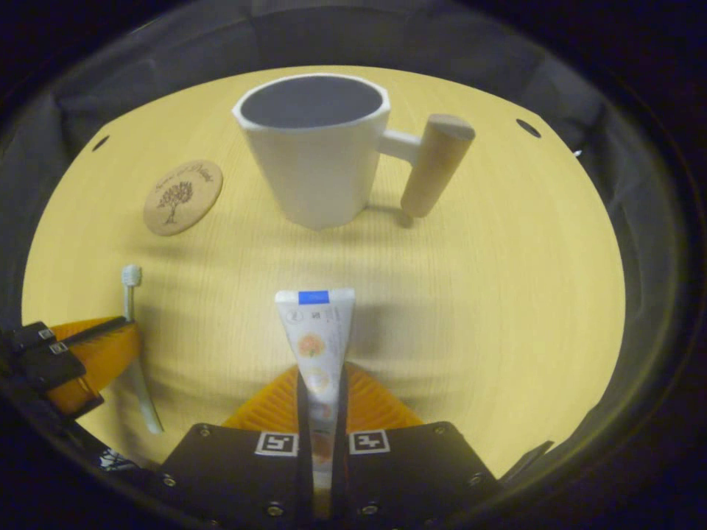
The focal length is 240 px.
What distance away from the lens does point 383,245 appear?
6.57 inches

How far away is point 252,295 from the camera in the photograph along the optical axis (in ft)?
0.477

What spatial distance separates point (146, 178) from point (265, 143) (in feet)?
0.689

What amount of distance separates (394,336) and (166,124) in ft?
1.336

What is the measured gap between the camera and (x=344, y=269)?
158mm

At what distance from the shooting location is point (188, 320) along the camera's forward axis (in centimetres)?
13.3

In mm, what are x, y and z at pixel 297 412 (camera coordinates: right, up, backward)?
(-22, -74, -83)

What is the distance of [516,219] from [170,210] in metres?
0.325

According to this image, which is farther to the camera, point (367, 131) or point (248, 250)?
point (248, 250)

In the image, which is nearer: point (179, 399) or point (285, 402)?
point (285, 402)

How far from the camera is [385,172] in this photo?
19.0 centimetres

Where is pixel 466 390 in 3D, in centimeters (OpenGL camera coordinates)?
(8.9, -10.4, -13.9)

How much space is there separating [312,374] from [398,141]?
5.67 inches

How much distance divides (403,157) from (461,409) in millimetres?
196

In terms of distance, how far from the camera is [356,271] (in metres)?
0.159

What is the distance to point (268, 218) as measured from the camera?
16.4 cm

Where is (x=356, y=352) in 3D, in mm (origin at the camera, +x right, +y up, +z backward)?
(3, -63, -142)

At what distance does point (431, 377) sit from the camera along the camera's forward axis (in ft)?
0.460

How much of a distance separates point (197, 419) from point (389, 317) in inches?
6.70

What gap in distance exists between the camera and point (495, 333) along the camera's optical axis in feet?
0.508

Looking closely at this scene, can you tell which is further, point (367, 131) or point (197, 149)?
point (197, 149)

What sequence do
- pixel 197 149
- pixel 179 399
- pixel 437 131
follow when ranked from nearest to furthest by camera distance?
pixel 437 131 < pixel 179 399 < pixel 197 149

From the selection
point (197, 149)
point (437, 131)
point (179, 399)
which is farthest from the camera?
point (197, 149)
